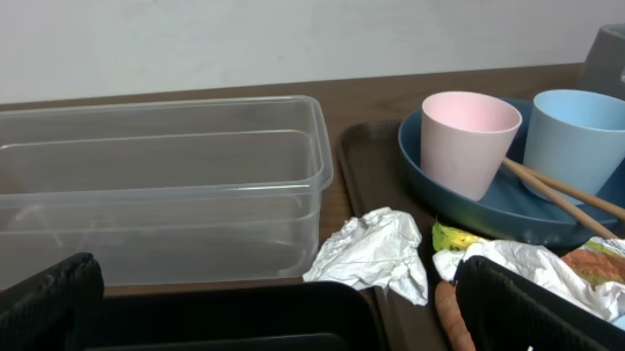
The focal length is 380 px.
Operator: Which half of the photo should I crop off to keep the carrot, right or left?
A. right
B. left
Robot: B. left
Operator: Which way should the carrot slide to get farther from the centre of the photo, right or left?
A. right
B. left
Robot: A. right
